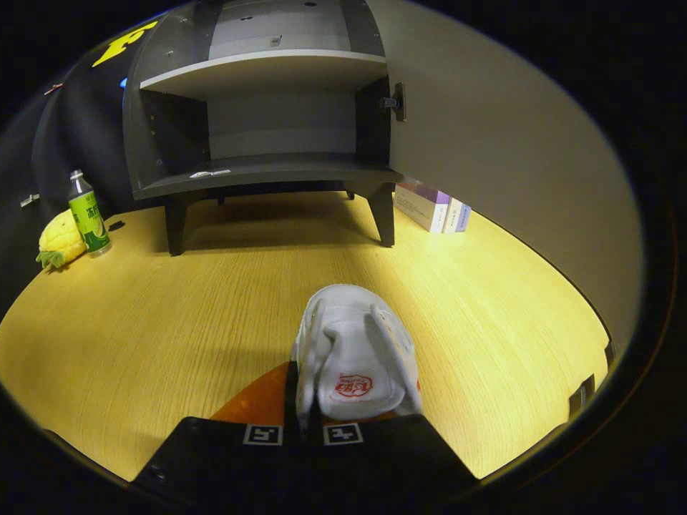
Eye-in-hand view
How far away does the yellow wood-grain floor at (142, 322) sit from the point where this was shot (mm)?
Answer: It's about 185 mm away.
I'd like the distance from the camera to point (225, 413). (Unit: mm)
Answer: About 70 mm.
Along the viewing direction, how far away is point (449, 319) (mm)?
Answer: Point (449, 319) sits about 228 mm away.
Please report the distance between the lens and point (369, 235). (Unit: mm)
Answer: Estimated at 382 mm.
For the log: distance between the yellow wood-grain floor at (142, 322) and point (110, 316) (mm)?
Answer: Just about 68 mm.
